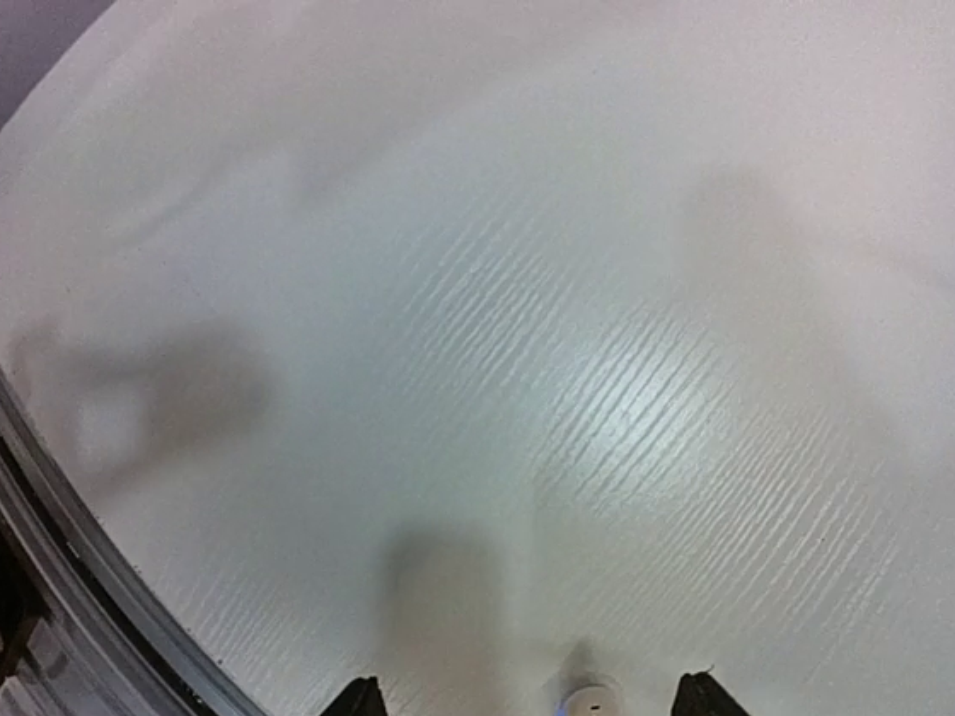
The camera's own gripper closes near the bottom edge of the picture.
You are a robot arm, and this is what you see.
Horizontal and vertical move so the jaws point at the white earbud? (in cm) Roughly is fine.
To aim the arm at the white earbud, jog it 2 cm right and 8 cm down.
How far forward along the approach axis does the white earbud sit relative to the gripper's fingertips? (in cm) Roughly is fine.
The forward distance from the fingertips along the gripper's axis to the white earbud is 5 cm.
